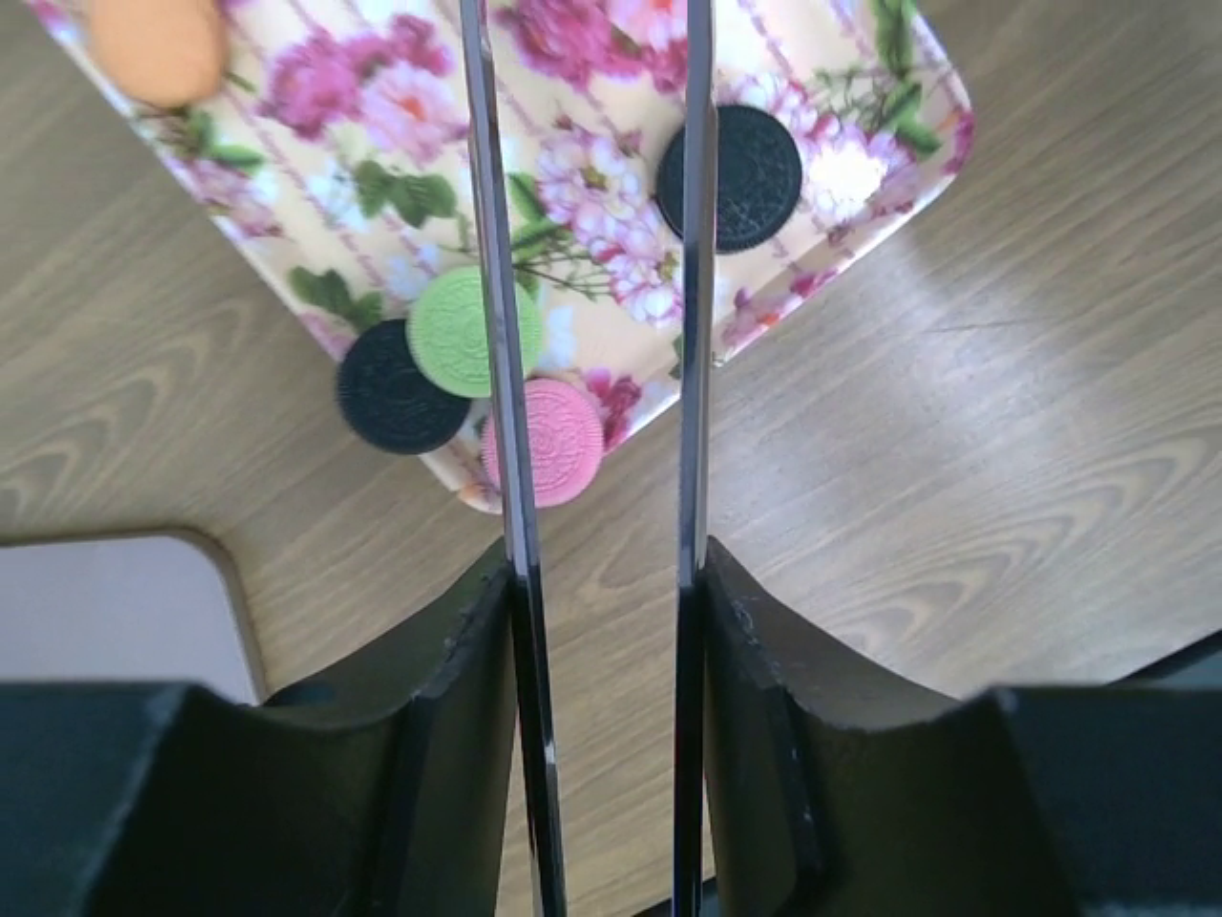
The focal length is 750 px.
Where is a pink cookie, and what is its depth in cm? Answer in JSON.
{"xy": [562, 415], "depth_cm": 26.0}
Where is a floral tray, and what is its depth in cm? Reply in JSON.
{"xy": [325, 161], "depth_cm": 25.6}
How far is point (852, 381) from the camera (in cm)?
26.9
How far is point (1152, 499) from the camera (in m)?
0.274
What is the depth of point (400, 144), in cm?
25.3
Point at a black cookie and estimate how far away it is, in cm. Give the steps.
Pixel: (392, 405)
Edges: (354, 346), (437, 446)
Span in the image = √((437 − 354)² + (446 − 346)²) = 130 px
True span ≈ 4.3 cm
Distance = focal length × true span / span in the image = 750 × 4.3 / 130 = 24.8 cm
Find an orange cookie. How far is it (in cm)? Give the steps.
Pixel: (163, 48)
Edges: (92, 53), (226, 53)
Span in the image = 226 − 92 = 134 px
True span ≈ 4.2 cm
Distance = focal length × true span / span in the image = 750 × 4.2 / 134 = 23.5 cm
